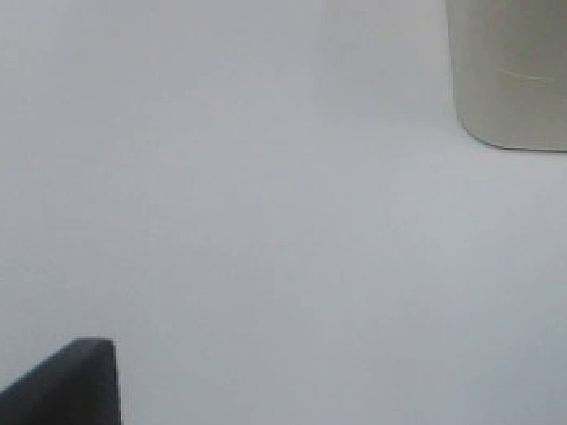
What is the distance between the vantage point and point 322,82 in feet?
1.690

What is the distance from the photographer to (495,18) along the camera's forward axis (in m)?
0.412

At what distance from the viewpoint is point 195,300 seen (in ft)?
1.367

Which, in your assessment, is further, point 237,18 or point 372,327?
point 237,18

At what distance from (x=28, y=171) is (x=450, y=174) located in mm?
240

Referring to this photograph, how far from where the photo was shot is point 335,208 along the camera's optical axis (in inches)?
17.81

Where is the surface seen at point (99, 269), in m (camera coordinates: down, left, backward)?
(0.029, 0.094, -0.429)

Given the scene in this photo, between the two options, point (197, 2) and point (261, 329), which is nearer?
point (261, 329)

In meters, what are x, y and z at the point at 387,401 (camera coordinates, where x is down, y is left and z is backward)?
(0.089, -0.049, -0.380)

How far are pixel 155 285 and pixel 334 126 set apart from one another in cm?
14.9

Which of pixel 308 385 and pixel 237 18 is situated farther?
pixel 237 18

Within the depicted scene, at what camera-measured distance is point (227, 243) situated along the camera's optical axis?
43.8 centimetres

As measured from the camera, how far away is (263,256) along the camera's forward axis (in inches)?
17.02

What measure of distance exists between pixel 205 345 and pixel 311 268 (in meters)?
0.069

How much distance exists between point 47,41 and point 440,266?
29.6 centimetres

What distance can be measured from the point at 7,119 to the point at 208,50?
0.425 feet

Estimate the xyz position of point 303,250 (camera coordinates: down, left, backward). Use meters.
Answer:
(0.020, -0.011, -0.435)

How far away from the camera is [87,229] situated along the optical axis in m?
0.445

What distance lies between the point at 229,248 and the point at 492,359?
0.149 m

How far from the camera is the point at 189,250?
1.429 feet

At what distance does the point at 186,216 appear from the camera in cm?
45.0
